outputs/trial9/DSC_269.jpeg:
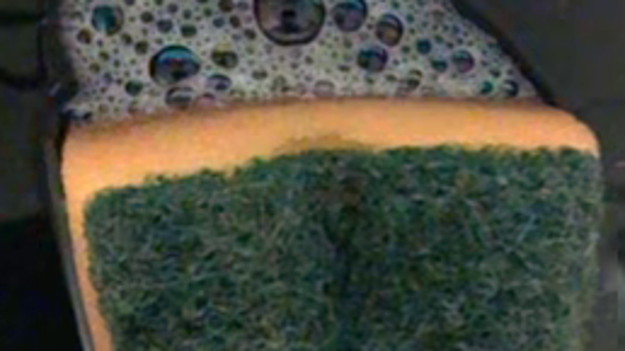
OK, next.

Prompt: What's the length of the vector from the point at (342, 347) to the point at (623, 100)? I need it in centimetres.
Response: 5.3

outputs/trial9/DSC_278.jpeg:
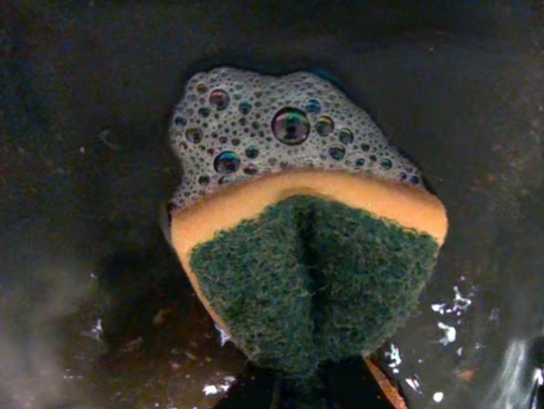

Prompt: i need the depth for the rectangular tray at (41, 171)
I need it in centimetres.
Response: 8.2

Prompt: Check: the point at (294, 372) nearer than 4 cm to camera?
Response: no

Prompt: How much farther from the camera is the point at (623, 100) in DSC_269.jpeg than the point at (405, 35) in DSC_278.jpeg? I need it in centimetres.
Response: 2.1

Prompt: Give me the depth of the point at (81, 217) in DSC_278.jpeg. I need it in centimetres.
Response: 8.4

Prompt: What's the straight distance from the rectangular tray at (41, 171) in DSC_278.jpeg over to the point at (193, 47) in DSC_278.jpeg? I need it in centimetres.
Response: 4.0

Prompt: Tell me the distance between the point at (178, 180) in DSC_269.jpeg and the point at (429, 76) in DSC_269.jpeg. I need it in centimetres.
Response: 3.0

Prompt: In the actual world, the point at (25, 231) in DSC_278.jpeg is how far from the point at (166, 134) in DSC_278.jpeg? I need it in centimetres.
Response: 3.7

